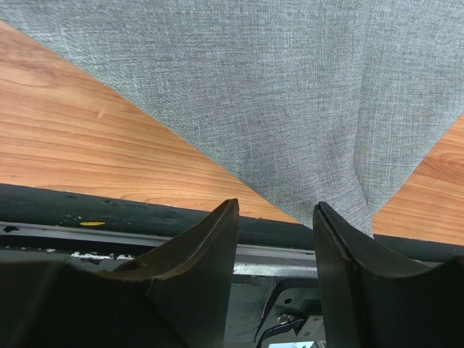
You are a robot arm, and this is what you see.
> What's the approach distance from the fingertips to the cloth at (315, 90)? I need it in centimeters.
around 4.3cm
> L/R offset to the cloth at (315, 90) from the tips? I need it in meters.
right: 0.019m
